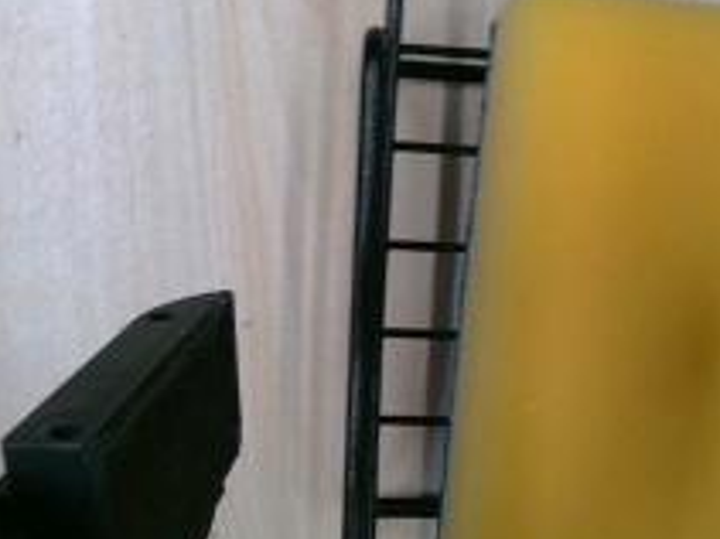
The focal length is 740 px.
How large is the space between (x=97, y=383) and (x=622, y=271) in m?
0.072

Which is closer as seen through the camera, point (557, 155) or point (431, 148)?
point (557, 155)

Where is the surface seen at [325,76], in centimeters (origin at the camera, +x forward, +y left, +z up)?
(17.0, 0.7, 4.4)

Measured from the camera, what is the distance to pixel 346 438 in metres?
0.182

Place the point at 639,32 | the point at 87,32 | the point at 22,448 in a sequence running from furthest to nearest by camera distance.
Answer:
the point at 87,32 → the point at 639,32 → the point at 22,448

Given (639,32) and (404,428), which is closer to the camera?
(639,32)

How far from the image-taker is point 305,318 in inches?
7.09

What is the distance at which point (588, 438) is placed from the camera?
4.38 inches

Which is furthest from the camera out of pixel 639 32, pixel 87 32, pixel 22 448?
pixel 87 32

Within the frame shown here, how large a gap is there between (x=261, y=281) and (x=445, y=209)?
4.7 cm

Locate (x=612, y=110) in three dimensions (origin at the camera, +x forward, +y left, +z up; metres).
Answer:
(0.102, -0.036, 0.023)

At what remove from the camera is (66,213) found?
176 mm

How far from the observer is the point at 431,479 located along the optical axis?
0.187 metres

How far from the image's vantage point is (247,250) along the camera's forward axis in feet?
0.582

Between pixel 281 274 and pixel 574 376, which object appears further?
pixel 281 274

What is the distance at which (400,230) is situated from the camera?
17.6 centimetres

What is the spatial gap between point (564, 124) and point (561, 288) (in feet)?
0.078

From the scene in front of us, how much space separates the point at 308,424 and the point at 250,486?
22mm

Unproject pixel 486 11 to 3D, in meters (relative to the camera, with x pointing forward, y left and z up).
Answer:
(0.167, -0.029, 0.058)

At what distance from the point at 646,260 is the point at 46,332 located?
5.45 inches

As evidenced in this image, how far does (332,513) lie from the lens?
7.44 inches

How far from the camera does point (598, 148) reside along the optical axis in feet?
0.338
